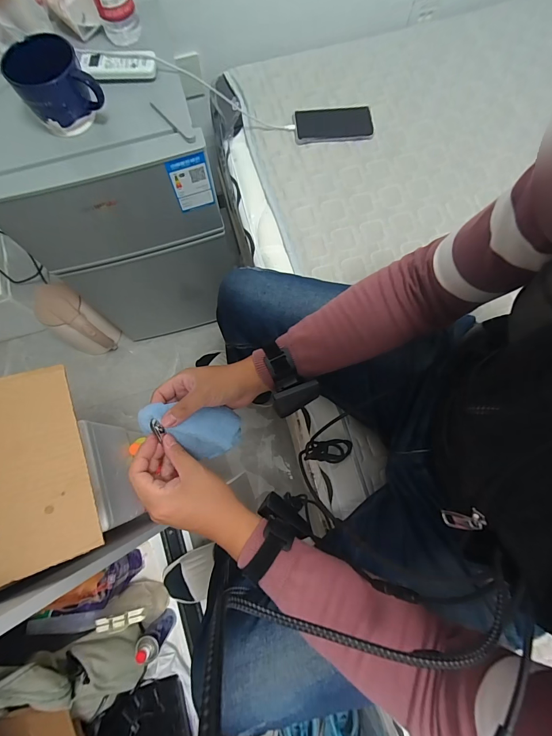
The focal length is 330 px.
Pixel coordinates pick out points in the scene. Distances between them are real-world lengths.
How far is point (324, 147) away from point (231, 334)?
0.468m

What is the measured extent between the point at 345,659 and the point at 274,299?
1.453 feet

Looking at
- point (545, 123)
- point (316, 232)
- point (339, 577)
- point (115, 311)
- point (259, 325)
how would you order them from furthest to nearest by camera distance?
point (115, 311), point (545, 123), point (316, 232), point (259, 325), point (339, 577)

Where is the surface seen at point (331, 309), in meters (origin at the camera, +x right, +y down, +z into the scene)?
(0.073, -0.077, 0.443)

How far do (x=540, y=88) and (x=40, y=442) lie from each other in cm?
117.0

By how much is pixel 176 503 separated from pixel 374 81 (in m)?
0.949

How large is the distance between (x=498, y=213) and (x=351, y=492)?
437 mm

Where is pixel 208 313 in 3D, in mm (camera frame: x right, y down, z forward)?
(-249, -192, 1173)

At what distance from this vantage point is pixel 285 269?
0.647m

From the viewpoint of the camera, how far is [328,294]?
1.663 feet

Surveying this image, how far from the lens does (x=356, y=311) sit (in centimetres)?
42.9

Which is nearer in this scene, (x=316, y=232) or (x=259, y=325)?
(x=259, y=325)

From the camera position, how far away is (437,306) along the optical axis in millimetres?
406

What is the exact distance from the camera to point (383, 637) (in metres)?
0.310

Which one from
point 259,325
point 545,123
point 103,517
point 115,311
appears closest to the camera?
point 259,325

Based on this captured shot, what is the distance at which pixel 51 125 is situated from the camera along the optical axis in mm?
519

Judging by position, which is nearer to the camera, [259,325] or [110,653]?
[259,325]

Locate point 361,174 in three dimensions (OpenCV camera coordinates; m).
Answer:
(0.176, -0.400, 0.702)

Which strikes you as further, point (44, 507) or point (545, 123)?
point (545, 123)

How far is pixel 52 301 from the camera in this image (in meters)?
0.916

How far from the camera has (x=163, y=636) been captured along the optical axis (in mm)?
710

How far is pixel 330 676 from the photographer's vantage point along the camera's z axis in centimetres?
34.5

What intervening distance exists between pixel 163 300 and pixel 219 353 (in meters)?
0.258
